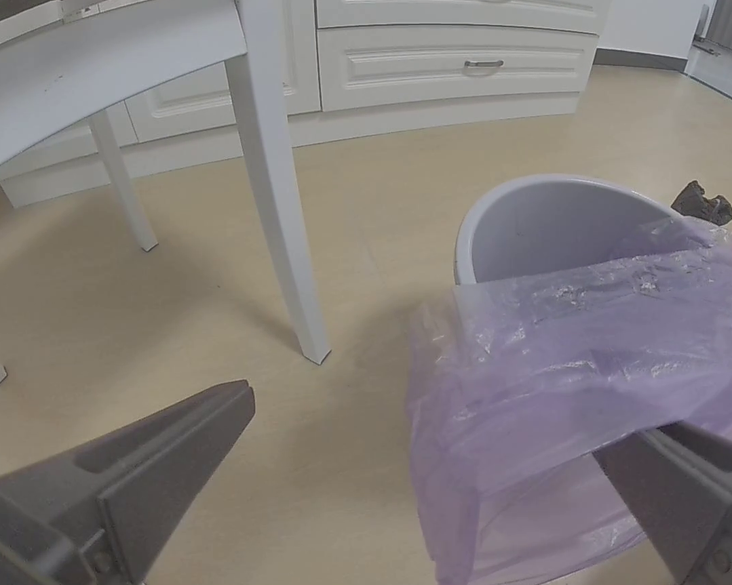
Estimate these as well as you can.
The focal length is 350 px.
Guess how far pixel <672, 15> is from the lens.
The distance from the camera to pixel <672, 15> comes out to 44.1 inches.
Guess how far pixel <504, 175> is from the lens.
The distance from the camera to pixel <504, 175> comes out to 26.7 inches.
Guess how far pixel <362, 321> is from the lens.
The distance from the camera to pixel <362, 321> comes out to 18.5 inches.
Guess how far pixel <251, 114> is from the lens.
The distance from the camera to pixel <251, 114> comes out to 7.6 inches.
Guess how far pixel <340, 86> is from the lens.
The distance from the camera to pixel <340, 86> comes out to 26.0 inches.
